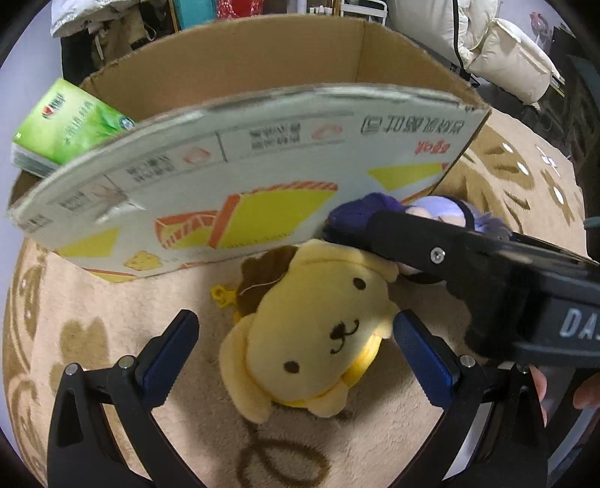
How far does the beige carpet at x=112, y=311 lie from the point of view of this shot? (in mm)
About 126 mm
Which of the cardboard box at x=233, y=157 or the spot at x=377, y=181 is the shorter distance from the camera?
The cardboard box at x=233, y=157
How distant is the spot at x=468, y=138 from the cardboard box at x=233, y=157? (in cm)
About 11.1 cm
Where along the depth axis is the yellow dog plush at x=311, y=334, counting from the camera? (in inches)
About 3.5 in
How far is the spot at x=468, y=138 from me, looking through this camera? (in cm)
About 8.4 cm
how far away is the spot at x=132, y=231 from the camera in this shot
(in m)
About 0.082 m
